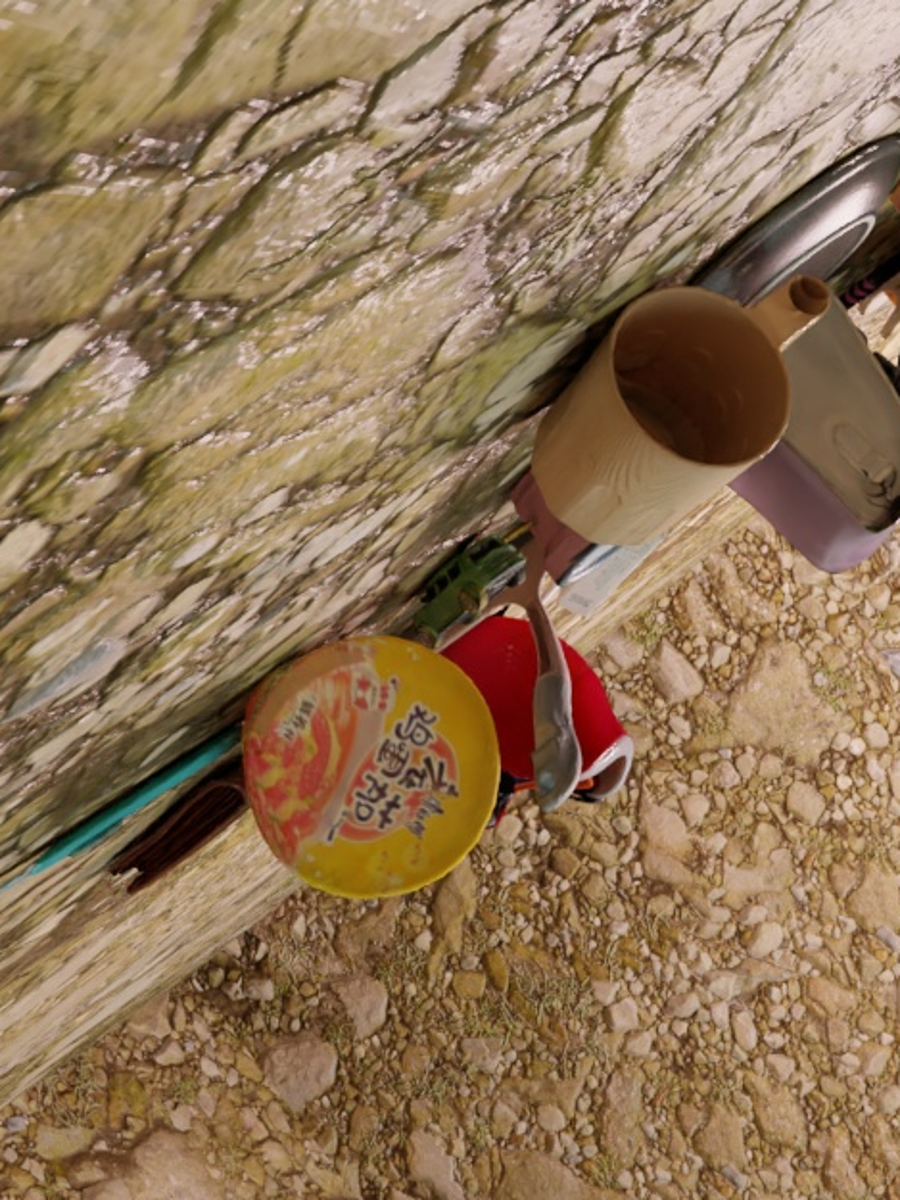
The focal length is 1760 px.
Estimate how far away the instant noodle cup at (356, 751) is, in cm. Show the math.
Edge pixels: (371, 634), (371, 898)
Physical size ≈ 14.6 cm
Size in the image = 898 - 634 = 264 px
Distance = focal length × physical size / size in the image = 1760 × 14.6 / 264 = 97.3 cm
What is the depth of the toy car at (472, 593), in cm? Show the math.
Edge pixels: (411, 637), (512, 542)
Physical size ≈ 8.1 cm
Size in the image = √((512 - 411)² + (637 - 542)²) = 139 px
Distance = focal length × physical size / size in the image = 1760 × 8.1 / 139 = 102.6 cm
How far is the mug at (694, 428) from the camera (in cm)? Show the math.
Edge pixels: (811, 278), (608, 545)
Physical size ≈ 14.9 cm
Size in the image = √((811 - 608)² + (545 - 278)²) = 335 px
Distance = focal length × physical size / size in the image = 1760 × 14.9 / 335 = 78.3 cm
